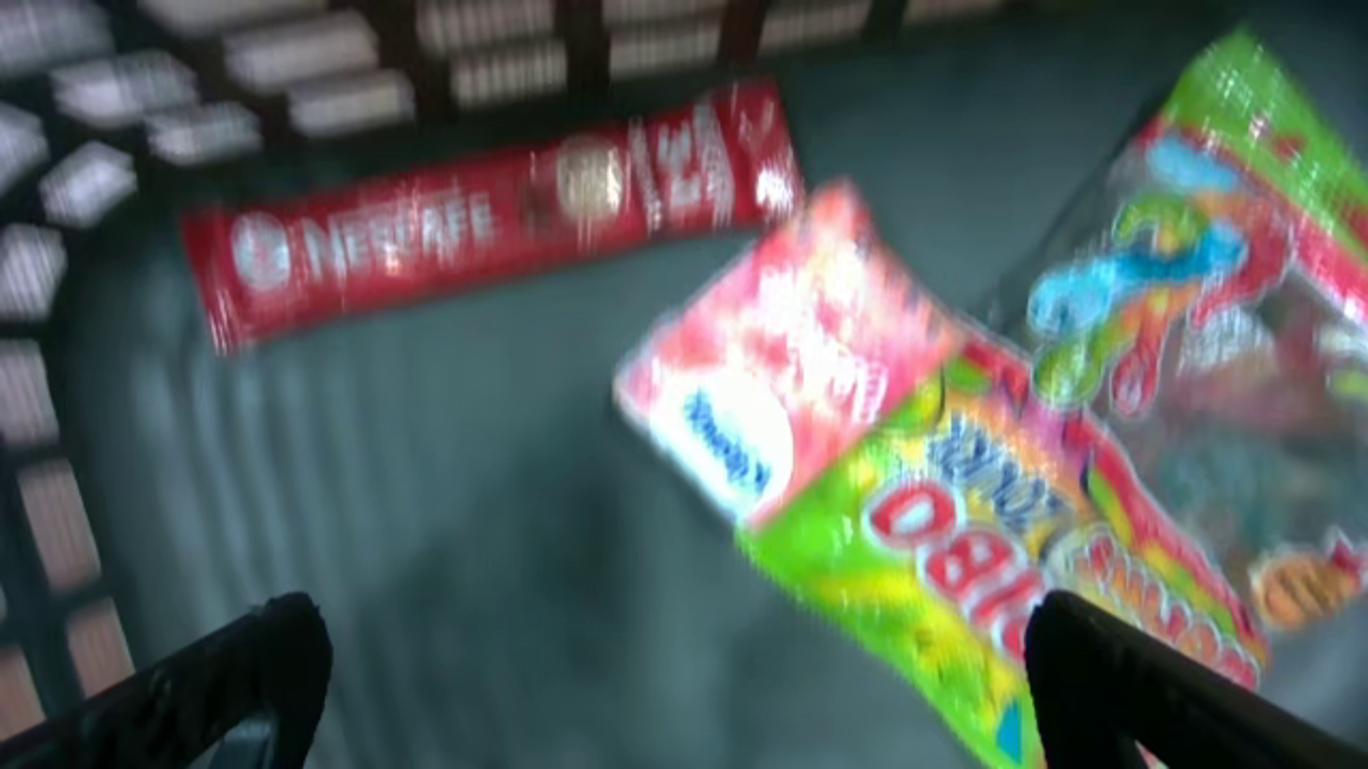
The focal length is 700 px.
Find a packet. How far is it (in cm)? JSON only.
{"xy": [467, 223], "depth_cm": 17.4}
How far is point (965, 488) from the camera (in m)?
0.178
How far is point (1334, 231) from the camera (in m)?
0.175
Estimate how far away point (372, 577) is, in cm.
19.1
